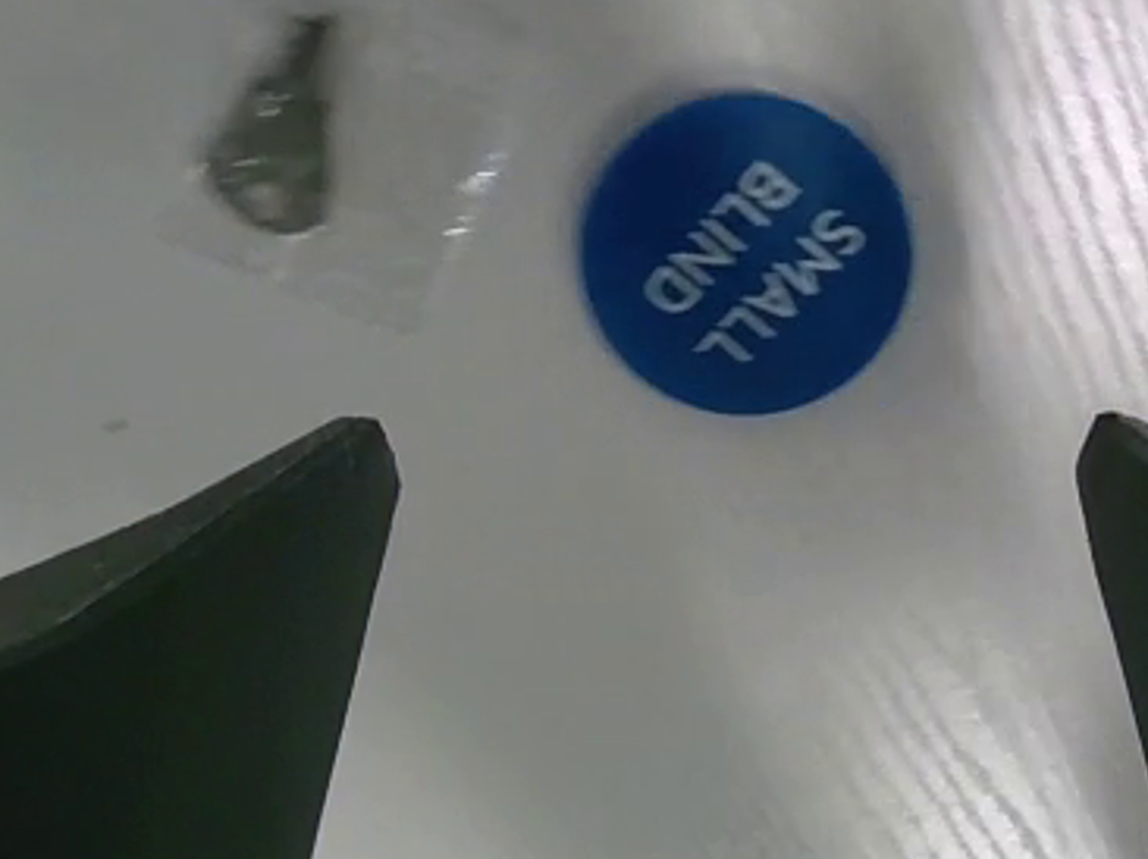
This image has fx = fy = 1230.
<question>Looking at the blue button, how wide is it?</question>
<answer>48mm</answer>
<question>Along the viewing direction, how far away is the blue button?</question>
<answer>177mm</answer>
